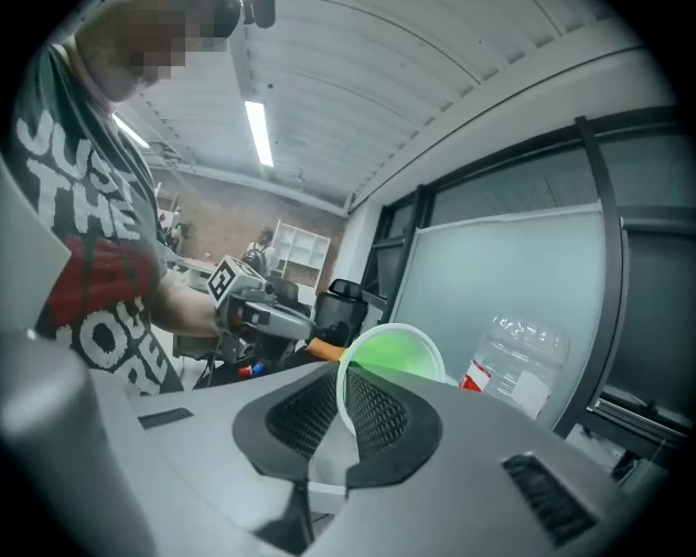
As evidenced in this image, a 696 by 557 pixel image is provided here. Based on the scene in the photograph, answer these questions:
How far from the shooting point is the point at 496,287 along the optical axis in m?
0.89

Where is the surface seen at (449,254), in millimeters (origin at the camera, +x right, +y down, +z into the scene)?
(887, -213, 1332)

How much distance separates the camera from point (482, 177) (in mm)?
1168

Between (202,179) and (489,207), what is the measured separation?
186.35 inches

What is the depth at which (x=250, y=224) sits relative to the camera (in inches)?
118.64

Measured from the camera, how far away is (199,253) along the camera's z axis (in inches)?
107.07

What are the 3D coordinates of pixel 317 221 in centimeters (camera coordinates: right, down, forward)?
(-64.8, -120.6, 338.5)

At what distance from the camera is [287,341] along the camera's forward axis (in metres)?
0.25

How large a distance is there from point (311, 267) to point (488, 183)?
305.1 centimetres

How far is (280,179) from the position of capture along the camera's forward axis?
2.96 meters

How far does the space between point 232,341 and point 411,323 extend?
156.6 centimetres

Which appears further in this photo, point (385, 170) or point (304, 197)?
point (304, 197)

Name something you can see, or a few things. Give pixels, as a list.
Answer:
- green cup (396, 355)

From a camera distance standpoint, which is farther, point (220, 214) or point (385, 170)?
point (220, 214)

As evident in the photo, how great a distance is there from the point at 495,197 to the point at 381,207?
1.89m

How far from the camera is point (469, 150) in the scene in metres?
1.07

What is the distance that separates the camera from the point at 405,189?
2.06 m

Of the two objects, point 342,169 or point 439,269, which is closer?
point 439,269
